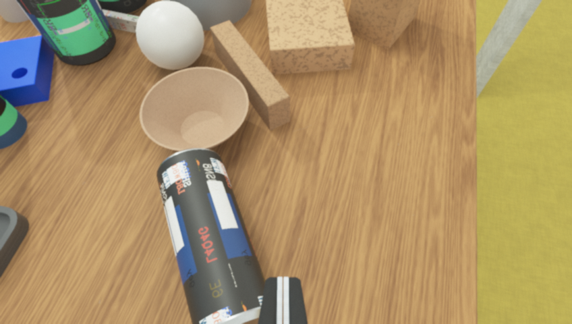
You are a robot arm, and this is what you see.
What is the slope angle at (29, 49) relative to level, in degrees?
0°

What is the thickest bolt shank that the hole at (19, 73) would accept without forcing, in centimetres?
1.6 cm

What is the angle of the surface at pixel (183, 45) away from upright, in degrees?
15°

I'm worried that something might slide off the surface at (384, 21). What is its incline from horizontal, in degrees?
90°

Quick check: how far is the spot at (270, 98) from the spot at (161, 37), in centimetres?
12.2 cm

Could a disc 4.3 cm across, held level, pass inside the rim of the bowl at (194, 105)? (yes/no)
yes

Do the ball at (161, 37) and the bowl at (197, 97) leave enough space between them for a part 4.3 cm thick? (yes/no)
no

